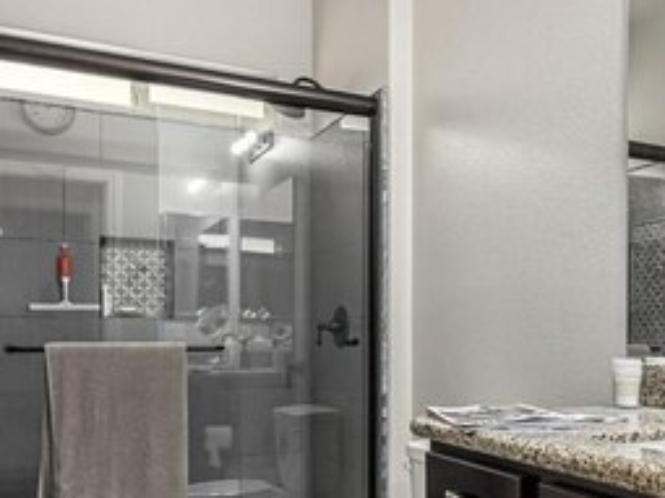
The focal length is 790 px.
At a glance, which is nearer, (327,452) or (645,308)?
(645,308)

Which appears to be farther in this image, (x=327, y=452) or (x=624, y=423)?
(x=327, y=452)

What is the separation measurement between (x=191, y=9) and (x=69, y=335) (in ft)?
4.86

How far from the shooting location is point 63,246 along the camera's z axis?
2.93 meters

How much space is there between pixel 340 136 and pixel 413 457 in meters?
1.32

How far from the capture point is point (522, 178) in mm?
2129

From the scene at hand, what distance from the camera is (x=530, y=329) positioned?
2.07 meters

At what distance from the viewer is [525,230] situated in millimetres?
2109

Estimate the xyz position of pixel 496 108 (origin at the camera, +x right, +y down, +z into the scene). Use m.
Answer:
(0.48, -0.40, 2.27)

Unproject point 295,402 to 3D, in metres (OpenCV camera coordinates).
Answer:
(-0.13, 0.59, 2.98)

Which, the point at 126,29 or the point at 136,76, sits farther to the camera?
the point at 126,29

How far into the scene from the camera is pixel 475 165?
2.39 m

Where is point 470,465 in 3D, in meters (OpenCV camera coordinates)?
(0.25, 0.39, 1.35)

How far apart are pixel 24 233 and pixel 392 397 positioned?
1.38 m

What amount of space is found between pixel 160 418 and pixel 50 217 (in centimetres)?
83

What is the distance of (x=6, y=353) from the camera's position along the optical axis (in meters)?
2.83

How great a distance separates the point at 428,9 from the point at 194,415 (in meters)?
1.63

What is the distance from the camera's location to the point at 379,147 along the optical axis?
2859mm

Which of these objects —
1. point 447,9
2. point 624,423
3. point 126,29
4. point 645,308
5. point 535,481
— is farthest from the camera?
point 126,29

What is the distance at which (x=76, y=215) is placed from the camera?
2.97m

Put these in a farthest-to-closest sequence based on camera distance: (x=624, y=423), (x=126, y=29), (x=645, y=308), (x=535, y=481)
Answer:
(x=126, y=29)
(x=645, y=308)
(x=624, y=423)
(x=535, y=481)

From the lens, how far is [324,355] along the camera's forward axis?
9.77 feet

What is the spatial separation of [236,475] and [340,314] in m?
0.71
